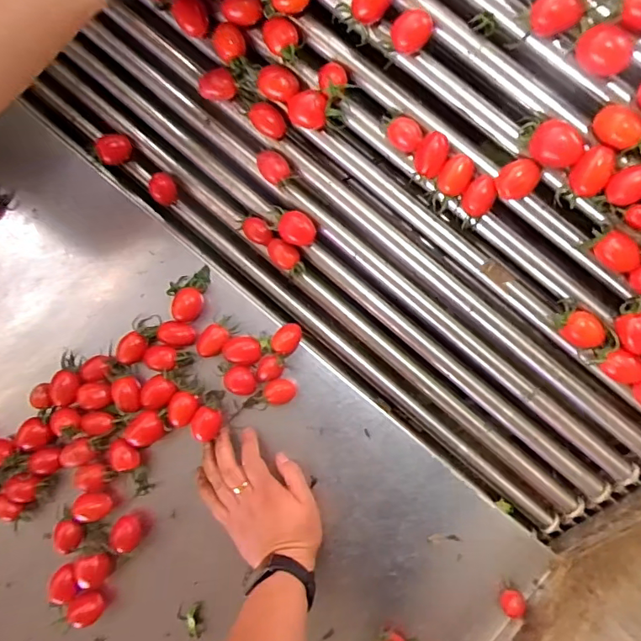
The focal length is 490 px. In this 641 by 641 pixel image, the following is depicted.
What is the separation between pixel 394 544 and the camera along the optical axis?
48.4 cm

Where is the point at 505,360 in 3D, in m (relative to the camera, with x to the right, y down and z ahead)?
(0.174, 0.038, 0.459)

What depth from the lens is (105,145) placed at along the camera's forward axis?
0.504m

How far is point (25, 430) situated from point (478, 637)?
487 mm

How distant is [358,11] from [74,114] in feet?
1.070

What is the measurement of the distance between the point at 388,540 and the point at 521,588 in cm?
13.4

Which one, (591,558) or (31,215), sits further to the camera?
(31,215)

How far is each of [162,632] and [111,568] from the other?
0.266ft

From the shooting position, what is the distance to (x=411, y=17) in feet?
1.217

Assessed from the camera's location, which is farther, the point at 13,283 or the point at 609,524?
the point at 13,283

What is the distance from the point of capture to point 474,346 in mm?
470

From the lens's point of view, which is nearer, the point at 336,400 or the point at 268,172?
the point at 268,172

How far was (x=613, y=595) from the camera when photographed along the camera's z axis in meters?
0.390

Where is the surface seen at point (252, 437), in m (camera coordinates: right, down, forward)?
(-0.066, 0.115, 0.479)

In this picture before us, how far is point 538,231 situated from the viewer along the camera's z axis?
0.410m

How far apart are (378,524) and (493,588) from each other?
130 millimetres

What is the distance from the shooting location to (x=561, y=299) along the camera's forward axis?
0.415m

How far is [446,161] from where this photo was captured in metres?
0.403

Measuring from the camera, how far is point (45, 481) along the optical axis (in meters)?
0.501

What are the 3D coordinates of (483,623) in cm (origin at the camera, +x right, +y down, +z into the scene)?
(16.0, 29.7, 47.8)

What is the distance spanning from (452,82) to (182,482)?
0.455m
